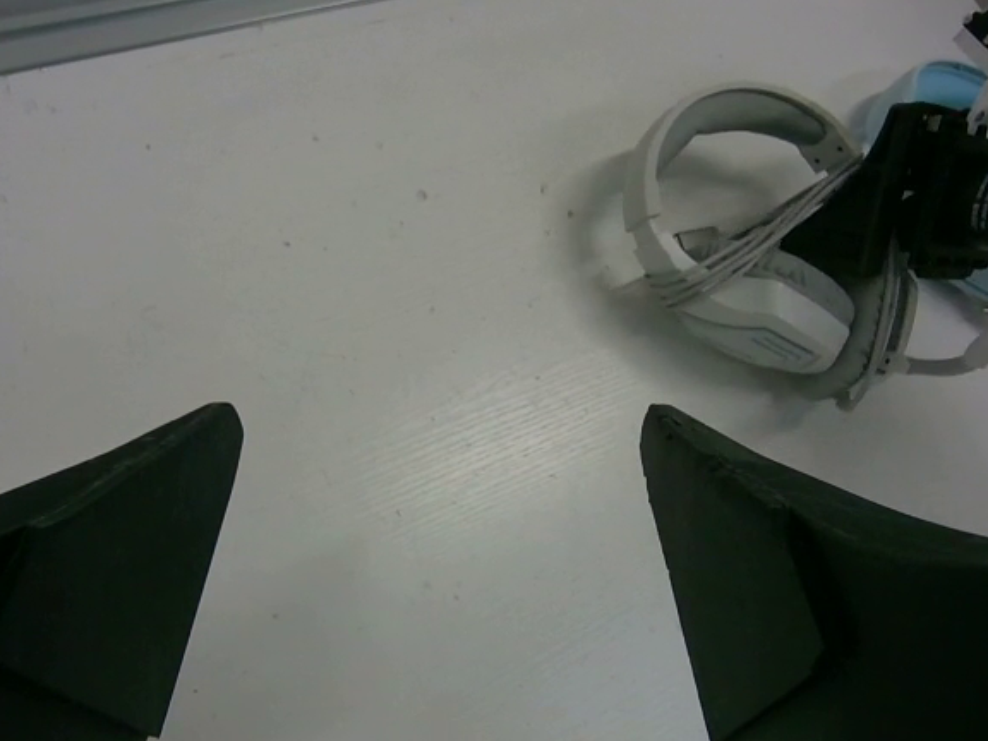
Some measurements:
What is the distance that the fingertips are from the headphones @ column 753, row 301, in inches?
12.2 in.

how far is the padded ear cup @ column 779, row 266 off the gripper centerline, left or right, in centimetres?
20.0 cm to the right.

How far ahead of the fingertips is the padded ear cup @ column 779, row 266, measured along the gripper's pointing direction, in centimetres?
21.4 cm.

